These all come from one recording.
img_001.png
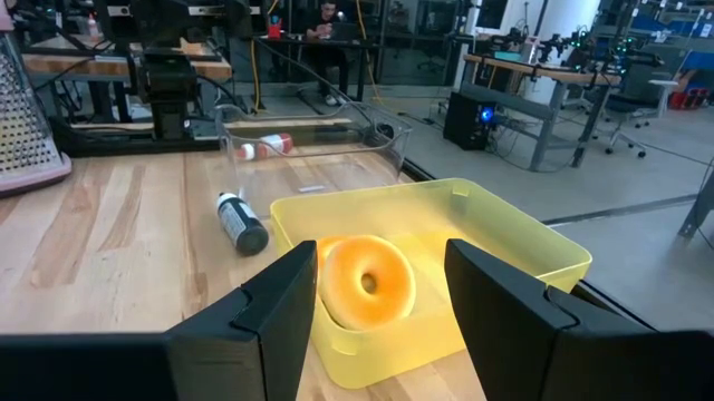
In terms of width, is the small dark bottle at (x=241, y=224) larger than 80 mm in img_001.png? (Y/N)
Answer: N
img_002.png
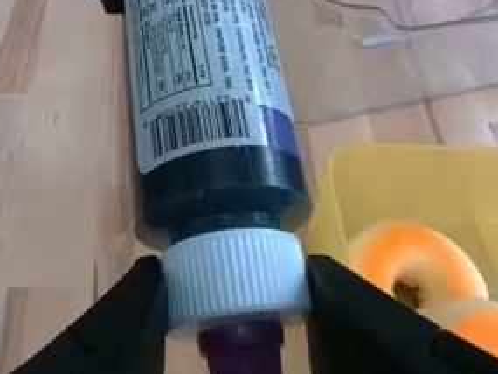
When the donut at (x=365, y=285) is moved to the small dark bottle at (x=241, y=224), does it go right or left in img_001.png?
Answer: left
